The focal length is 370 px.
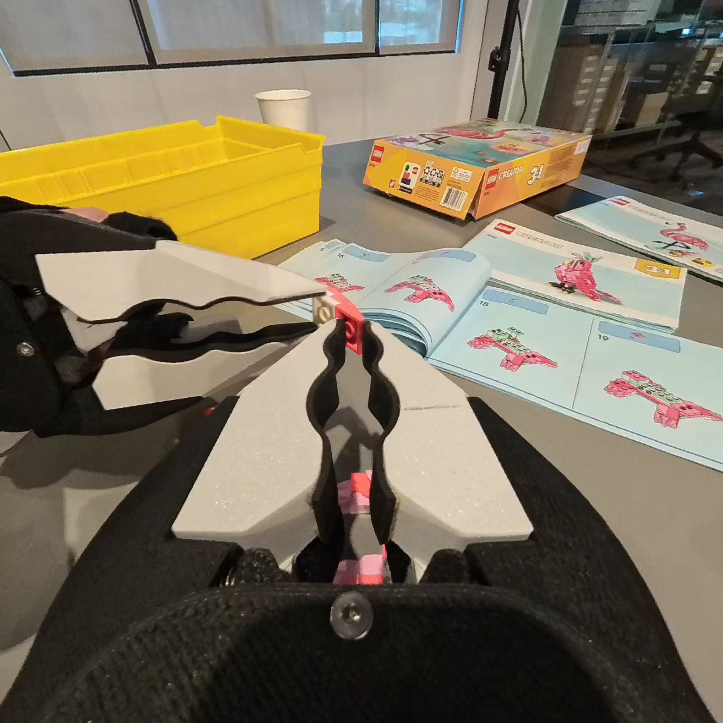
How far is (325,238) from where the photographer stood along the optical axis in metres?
0.436

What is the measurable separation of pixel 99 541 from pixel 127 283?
0.102 m

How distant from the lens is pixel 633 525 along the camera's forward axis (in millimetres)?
185

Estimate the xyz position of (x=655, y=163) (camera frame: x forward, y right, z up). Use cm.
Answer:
(305.5, 241.9, 164.1)

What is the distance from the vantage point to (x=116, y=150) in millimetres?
419

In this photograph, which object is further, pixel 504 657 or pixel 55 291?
pixel 55 291

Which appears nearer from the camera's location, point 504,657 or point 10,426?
point 504,657

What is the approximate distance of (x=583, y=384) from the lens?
0.255 metres

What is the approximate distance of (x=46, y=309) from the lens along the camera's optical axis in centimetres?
13.7

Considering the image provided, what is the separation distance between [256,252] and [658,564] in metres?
0.398

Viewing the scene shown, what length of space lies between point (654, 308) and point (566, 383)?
0.137 m

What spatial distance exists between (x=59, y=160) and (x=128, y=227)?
365mm

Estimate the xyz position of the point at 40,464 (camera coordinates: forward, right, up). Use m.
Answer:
(0.215, -0.188, -0.060)

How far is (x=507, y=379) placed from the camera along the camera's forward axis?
10.16 inches

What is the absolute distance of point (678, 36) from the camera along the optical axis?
3090 millimetres

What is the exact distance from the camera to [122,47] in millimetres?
2087

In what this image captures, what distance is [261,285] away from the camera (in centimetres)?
14.4

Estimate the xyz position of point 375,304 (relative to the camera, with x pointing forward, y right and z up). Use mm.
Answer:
(286, 11, 45)

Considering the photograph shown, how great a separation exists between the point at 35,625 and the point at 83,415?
0.091m

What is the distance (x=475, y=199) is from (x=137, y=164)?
0.409 meters

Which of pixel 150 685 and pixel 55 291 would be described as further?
pixel 55 291
